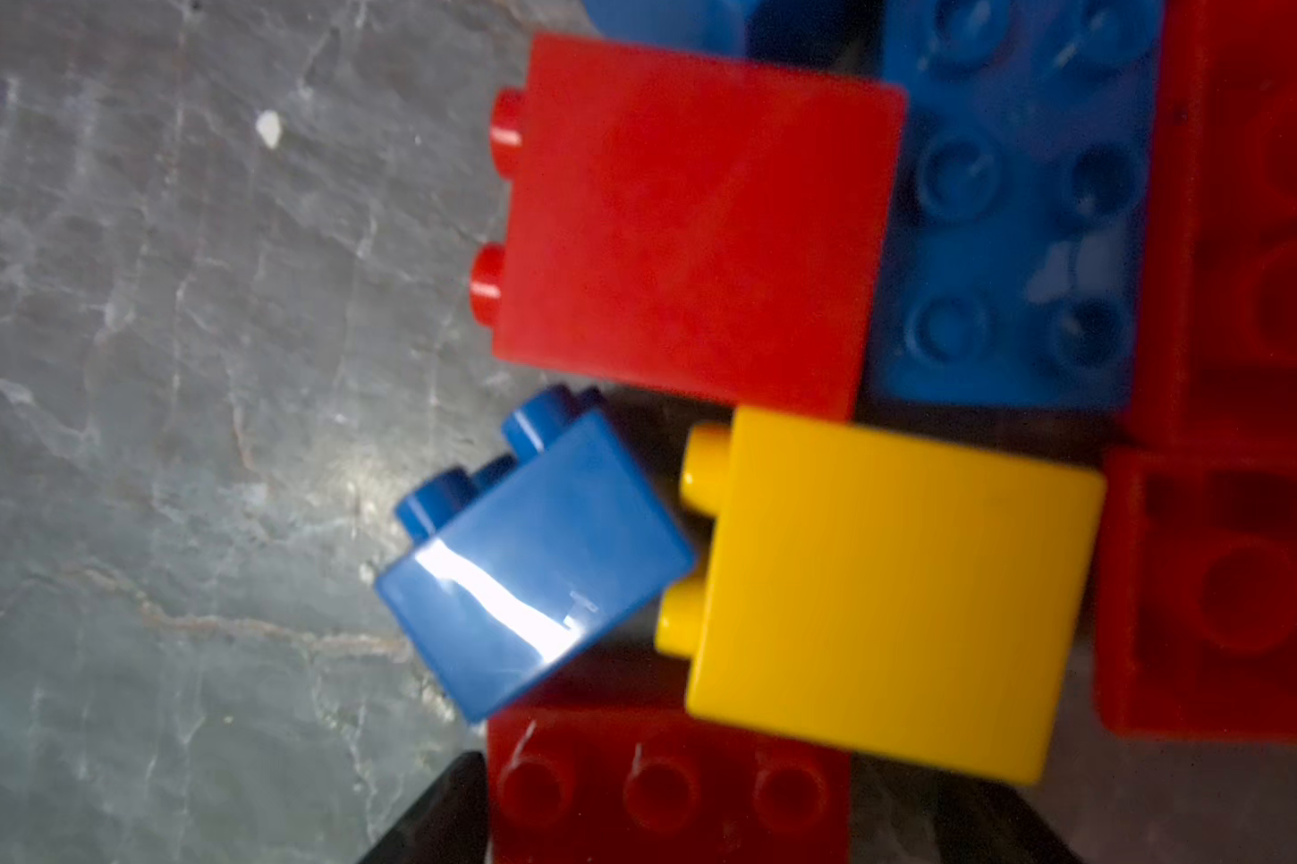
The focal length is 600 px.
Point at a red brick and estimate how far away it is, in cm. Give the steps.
Pixel: (664, 840)
Opposite edges: (490, 797), (849, 811)
Span in pixels = √((849 - 490)² + (811 - 797)²) = 359 px
Real span ≈ 4.6 cm
Distance from the camera = focal length · real span / span in pixels = 600 · 4.6 / 359 = 7.7 cm
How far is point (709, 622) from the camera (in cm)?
6.5
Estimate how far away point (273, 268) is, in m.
0.096
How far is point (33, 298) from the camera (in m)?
0.098
